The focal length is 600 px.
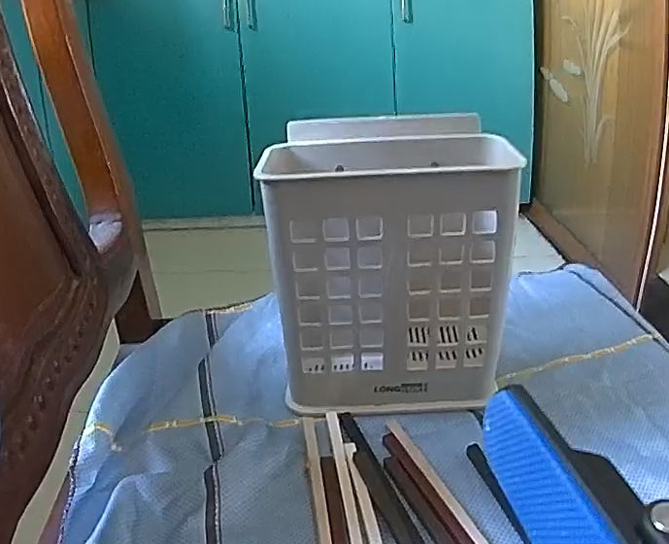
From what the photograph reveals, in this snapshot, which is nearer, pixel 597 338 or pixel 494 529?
pixel 494 529

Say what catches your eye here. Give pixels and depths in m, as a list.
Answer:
- blue cloth (168, 531): 0.271 m
- grey perforated utensil holder (390, 269): 0.310 m

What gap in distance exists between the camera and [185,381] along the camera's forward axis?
382mm

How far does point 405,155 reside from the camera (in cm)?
30.3

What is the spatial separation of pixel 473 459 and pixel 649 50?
1073 mm

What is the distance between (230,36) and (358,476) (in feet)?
4.610

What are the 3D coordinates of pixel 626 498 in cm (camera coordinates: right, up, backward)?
(4.3, -3.3, -7.5)

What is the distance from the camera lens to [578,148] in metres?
1.444

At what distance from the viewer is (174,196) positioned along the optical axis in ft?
5.440

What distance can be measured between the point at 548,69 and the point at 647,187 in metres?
0.612

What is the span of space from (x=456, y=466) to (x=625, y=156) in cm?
112.2

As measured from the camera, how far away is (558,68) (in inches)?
59.35

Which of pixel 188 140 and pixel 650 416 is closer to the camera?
pixel 650 416

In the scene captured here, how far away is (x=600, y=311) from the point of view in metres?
0.446

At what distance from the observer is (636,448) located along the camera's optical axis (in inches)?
12.23

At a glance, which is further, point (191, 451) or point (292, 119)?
point (292, 119)

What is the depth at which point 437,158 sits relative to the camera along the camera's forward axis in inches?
11.88

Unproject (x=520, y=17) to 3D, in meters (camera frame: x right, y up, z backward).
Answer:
(0.538, 0.684, -1.496)
